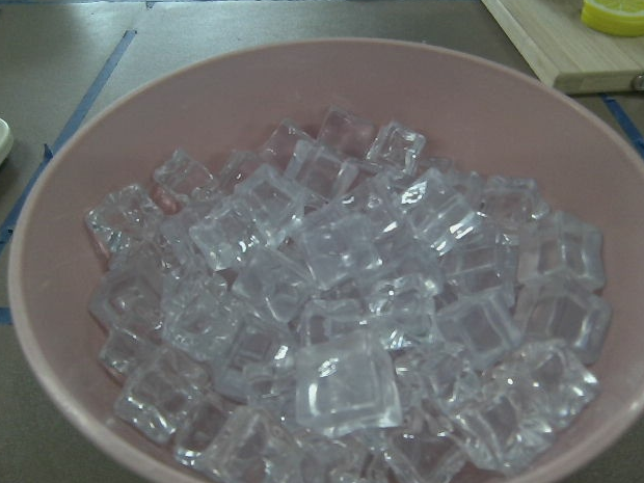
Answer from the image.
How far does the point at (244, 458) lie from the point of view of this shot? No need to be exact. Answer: In camera coordinates, the point at (244, 458) has a depth of 13 centimeters.
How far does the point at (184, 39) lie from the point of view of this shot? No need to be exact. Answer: In camera coordinates, the point at (184, 39) has a depth of 44 centimeters.
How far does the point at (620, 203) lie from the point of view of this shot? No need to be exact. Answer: In camera coordinates, the point at (620, 203) has a depth of 17 centimeters.
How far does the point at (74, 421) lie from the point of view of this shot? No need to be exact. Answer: In camera coordinates, the point at (74, 421) has a depth of 10 centimeters.
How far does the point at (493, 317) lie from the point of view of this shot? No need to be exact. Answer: In camera coordinates, the point at (493, 317) has a depth of 16 centimeters.
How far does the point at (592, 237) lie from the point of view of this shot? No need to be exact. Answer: In camera coordinates, the point at (592, 237) has a depth of 17 centimeters.
